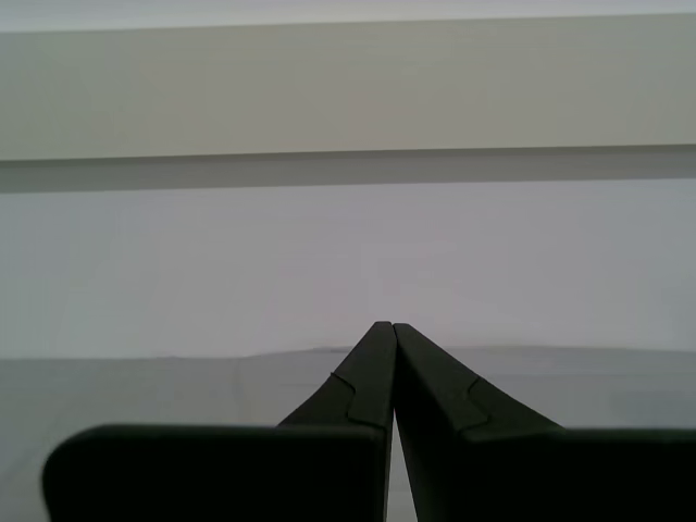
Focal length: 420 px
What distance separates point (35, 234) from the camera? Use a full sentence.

From the viewpoint of this photo, point (35, 234) is 48.6 cm away.

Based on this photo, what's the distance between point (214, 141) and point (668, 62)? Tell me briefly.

Going straight from point (214, 141) to point (668, 62) covers 42.5 cm.

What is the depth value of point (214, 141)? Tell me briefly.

The photo places point (214, 141) at a depth of 41.5 cm.

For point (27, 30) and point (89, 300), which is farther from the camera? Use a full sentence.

Of the two, point (27, 30) and point (89, 300), the farther is point (89, 300).

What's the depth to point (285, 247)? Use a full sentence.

Relative to the camera, point (285, 247) sits at a depth of 48.4 cm.

